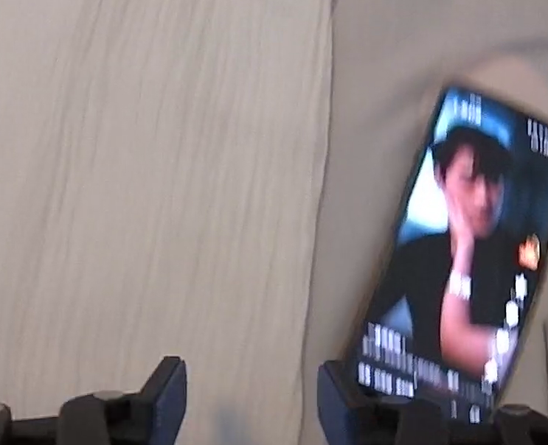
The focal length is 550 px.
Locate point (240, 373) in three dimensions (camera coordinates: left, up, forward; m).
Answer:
(0.014, -0.062, 0.224)

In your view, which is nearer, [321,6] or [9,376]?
[9,376]

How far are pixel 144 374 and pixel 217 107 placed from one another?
12.3 cm

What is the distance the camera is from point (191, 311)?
0.751 ft

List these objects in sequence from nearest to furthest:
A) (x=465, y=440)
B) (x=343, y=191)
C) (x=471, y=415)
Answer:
(x=465, y=440) → (x=471, y=415) → (x=343, y=191)

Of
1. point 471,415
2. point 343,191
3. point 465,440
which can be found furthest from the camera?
point 343,191

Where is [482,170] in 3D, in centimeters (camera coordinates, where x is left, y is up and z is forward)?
(-9.5, 2.4, 24.0)

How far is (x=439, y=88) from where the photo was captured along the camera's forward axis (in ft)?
0.842

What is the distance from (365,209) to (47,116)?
0.506ft

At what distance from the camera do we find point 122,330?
0.225 meters

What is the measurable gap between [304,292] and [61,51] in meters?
0.167

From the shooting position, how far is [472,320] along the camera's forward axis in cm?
22.5

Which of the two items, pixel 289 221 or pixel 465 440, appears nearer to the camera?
pixel 465 440

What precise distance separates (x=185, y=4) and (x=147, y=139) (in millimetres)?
77

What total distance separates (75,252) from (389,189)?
0.142 metres

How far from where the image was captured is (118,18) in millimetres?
260

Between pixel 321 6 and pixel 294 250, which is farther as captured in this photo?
pixel 321 6

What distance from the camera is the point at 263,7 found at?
26.5 cm

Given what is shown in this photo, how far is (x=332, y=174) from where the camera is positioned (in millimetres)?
246

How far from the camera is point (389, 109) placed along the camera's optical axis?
25.4cm

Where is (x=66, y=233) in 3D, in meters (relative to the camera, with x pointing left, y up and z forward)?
(0.092, -0.005, 0.233)

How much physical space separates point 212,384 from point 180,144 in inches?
4.20

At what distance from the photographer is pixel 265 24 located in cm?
26.2
